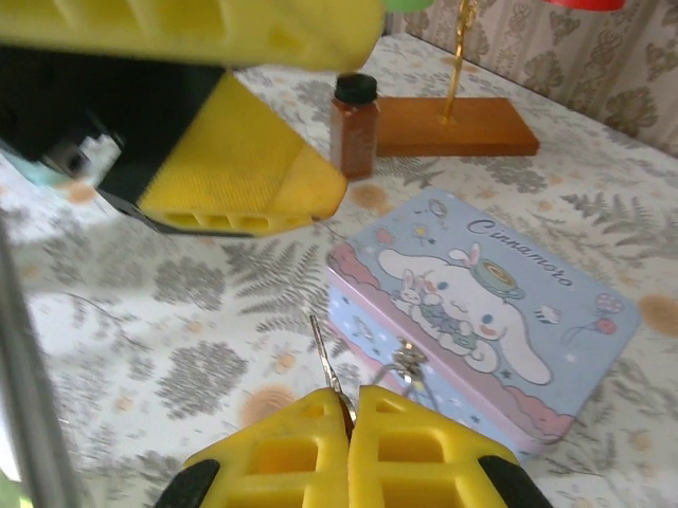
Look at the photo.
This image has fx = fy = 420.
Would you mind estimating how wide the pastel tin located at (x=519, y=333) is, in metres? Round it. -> 0.17 m
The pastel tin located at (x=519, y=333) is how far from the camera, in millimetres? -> 246 mm
